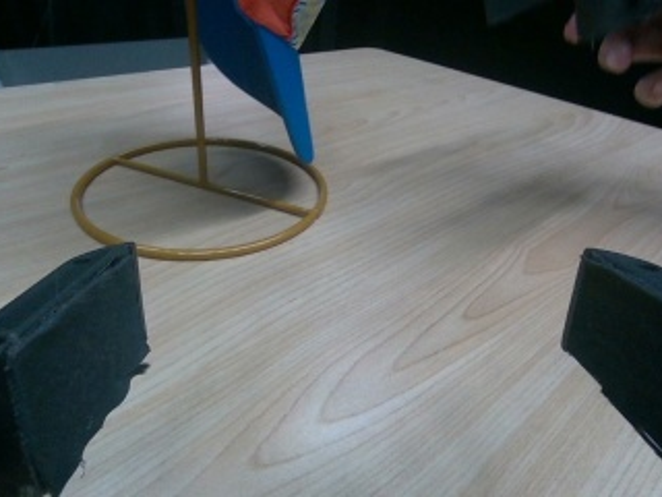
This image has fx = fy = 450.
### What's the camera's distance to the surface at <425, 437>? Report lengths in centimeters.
around 15.9 cm

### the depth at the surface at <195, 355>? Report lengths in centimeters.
around 18.0 cm

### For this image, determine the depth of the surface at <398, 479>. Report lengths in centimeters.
around 14.6 cm

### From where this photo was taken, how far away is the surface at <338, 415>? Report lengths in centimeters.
around 16.3 cm

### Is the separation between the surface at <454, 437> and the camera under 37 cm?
yes

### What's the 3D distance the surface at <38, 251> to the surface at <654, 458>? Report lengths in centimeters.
around 28.2 cm

